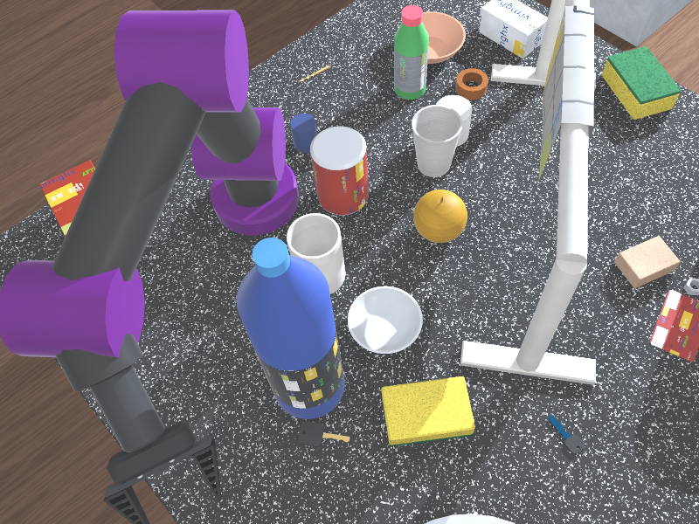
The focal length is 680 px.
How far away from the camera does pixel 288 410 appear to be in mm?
805

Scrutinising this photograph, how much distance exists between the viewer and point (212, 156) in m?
0.840

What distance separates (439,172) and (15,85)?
155.5cm

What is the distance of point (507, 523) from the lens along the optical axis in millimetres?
728

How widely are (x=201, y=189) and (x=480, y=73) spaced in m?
0.466

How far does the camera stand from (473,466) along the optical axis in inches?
30.59

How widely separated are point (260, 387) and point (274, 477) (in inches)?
4.39

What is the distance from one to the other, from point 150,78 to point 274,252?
0.203 m

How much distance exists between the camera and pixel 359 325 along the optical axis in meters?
0.867

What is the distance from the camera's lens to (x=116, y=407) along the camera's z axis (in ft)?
2.136

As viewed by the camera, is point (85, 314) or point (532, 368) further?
point (532, 368)

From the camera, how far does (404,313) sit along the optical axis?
0.875m

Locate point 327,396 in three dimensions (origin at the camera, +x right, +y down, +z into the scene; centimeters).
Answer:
(-2.5, 15.4, 77.6)

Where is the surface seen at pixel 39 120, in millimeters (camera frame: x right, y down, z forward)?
(-873, -398, 1917)

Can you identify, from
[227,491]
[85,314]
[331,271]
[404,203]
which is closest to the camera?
[85,314]

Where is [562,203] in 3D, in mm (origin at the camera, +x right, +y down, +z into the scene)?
(203, -56, 648)

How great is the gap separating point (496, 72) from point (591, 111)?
0.405m

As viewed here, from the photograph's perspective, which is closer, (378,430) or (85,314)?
(85,314)

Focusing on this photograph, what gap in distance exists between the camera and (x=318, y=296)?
62.0 cm

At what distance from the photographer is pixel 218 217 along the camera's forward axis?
969 millimetres

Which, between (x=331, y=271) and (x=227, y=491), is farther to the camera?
(x=331, y=271)

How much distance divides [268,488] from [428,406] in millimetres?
206

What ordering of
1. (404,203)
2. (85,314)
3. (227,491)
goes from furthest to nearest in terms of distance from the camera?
(404,203) → (227,491) → (85,314)
